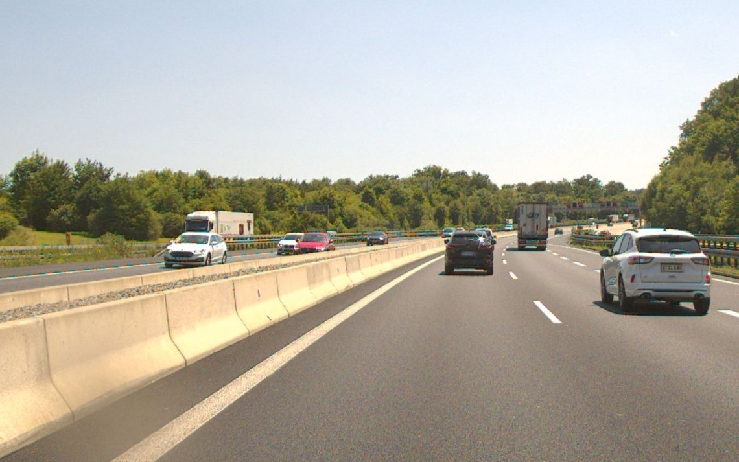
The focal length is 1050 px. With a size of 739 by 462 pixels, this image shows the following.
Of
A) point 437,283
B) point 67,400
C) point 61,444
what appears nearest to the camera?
point 61,444

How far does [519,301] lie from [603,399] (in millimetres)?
14172

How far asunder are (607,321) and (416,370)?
7.73 meters

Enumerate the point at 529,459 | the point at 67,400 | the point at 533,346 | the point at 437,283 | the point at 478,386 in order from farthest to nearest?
the point at 437,283 → the point at 533,346 → the point at 478,386 → the point at 67,400 → the point at 529,459

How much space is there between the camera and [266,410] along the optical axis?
9210 millimetres

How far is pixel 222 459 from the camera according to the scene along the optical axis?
7.20 metres

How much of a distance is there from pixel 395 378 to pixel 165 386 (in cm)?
231

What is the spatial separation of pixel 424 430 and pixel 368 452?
0.97 m

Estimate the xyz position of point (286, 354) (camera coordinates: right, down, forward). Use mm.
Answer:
(-1031, 1481, 13368)

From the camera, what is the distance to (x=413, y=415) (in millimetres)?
8793

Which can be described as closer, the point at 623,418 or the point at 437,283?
the point at 623,418

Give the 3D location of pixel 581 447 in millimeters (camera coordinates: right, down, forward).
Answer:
(1559, 1518, 7584)

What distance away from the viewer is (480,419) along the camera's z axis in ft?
28.3

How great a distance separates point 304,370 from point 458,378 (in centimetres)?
171

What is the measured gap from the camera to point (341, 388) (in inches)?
411

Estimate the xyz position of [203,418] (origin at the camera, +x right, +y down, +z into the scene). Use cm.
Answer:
(-136, 148, 884)

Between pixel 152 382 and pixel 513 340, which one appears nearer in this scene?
pixel 152 382

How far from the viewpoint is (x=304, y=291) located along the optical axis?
2168 centimetres

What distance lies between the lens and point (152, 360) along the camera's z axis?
11.0 meters

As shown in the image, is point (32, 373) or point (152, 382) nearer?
point (32, 373)

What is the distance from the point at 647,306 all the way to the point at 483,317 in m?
3.33

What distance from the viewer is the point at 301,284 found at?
21516 millimetres

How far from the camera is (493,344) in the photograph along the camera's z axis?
14475 millimetres
